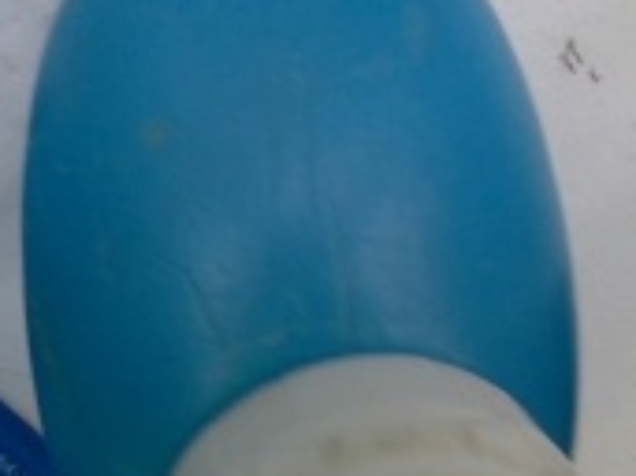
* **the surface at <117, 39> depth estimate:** 3 inches
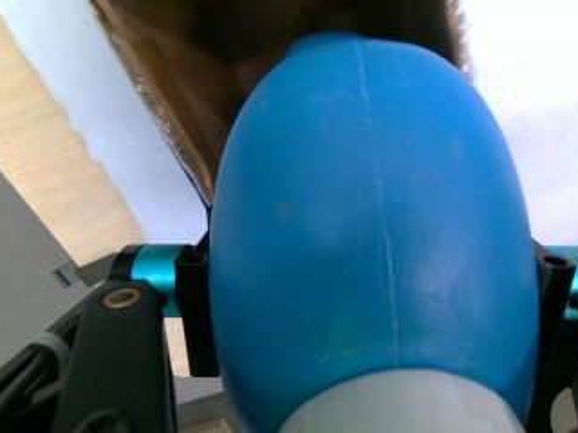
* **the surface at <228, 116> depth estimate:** 8 inches
